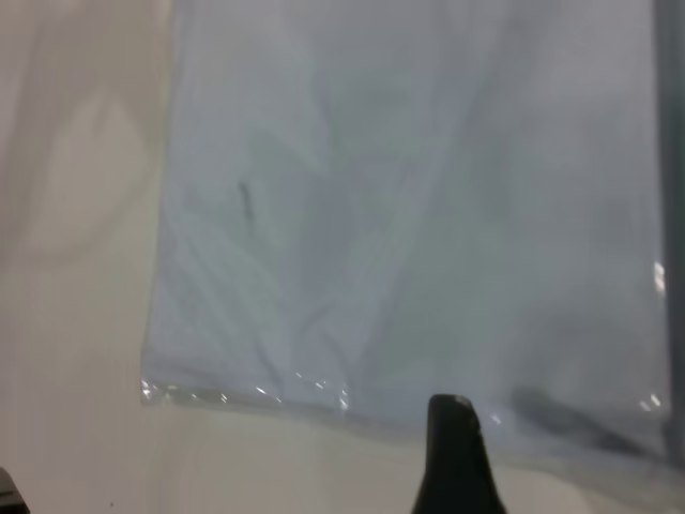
Operator: Report the depth value at the surface at (204,487). Roughly is fine. Tell me briefly.
Robot: The surface at (204,487) appears at a camera distance of 26cm.
Operator: I'm trying to figure out if the surface at (454,410) or the surface at (118,453) is closer to the camera. Which? Answer in a sentence.
Robot: In the depth comparison of the surface at (454,410) and the surface at (118,453), the closer one is the surface at (454,410).
Operator: The surface at (262,457) closer than 10cm to the lens?
Robot: nope
Operator: How far does the surface at (18,346) lie from the point of view of this shot? Roughly is fine. Tell me briefly.
Robot: The depth of the surface at (18,346) is 39cm.
Operator: From the viewpoint of this shot, is the surface at (94,402) under 70cm away?
Robot: yep
Operator: how far the surface at (262,457) from the surface at (204,487)
Roughly is fine. Answer in a sentence.
Robot: In the real scene, the surface at (262,457) and the surface at (204,487) are separated by 4cm, point to point.
Operator: Tell me how far into the scene the surface at (81,29) sits, measured from the camera. Roughly is fine. Answer in a sentence.
Robot: Along the camera's viewing axis, the surface at (81,29) is 37cm out.
Operator: What's the 3D distance the surface at (81,29) to the surface at (118,453)? Roughly is fine. Answer in a sentence.
Robot: As the crow flies, the surface at (81,29) to the surface at (118,453) is 23cm.
